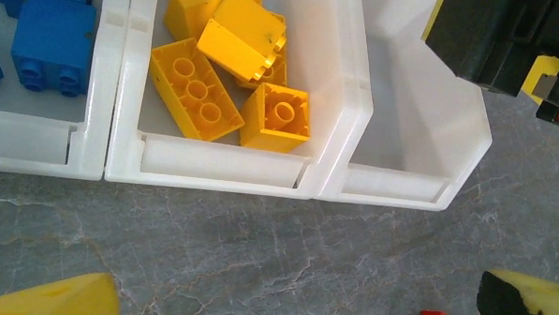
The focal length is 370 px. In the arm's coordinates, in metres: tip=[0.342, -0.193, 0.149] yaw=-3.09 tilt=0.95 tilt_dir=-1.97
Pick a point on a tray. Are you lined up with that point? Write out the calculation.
Tray: pixel (221, 166)
Going straight down, the gripper lands at: (170, 295)
Error right in the picture ~ 0.011 m
Error up in the picture ~ 0.065 m
Picture right, in the arm's axes = (cos(yaw), sin(yaw)) = (cos(-3.09), sin(-3.09)) = (-0.999, -0.052)
Picture up, in the arm's axes = (-sin(yaw), cos(yaw)) = (0.052, -0.999)
Move = error right * picture right + error up * picture up = 0.011 * (-0.999, -0.052) + 0.065 * (0.052, -0.999) = (-0.008, -0.066) m
Goal = tip + move = (0.342, -0.193) + (-0.008, -0.066) = (0.334, -0.259) m
Length of the move = sqrt((-0.008)**2 + (-0.066)**2) = 0.066 m
Lined up (within 0.02 m)? 0.066 >= 0.02, so no
